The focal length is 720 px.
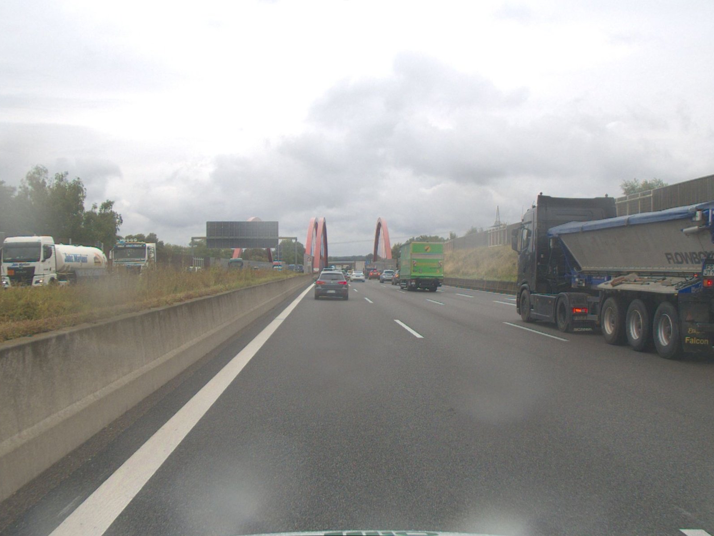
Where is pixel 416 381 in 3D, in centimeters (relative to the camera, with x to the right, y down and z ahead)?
(83, 152, 1015)

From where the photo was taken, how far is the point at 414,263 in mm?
54661

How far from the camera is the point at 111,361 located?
7271 millimetres

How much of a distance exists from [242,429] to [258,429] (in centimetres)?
22

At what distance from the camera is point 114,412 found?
7024 millimetres

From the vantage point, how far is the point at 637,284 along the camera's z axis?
50.4 ft

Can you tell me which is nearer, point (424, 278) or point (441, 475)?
point (441, 475)

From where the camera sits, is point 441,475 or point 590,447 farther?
point 590,447

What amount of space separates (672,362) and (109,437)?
10.4 meters

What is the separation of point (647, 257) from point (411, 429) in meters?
10.6

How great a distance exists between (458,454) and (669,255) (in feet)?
33.8

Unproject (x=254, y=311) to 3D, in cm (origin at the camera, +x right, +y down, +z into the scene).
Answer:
(-301, 121, 2100)

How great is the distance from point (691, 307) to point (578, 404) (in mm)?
5747

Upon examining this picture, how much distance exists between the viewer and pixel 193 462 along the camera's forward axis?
575 centimetres

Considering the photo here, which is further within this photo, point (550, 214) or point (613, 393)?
point (550, 214)

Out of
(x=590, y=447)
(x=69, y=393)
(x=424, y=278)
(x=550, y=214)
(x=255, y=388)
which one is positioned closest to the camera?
(x=69, y=393)

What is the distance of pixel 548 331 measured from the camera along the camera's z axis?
19954mm

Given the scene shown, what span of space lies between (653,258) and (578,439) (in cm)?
978

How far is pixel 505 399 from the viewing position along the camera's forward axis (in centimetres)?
880

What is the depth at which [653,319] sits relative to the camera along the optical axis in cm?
1459

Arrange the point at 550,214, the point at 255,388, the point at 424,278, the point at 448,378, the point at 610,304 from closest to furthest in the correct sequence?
the point at 255,388
the point at 448,378
the point at 610,304
the point at 550,214
the point at 424,278

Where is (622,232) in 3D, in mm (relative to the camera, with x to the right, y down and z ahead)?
(5999, -768, 16381)

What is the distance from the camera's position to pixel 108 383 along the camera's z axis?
7105 millimetres
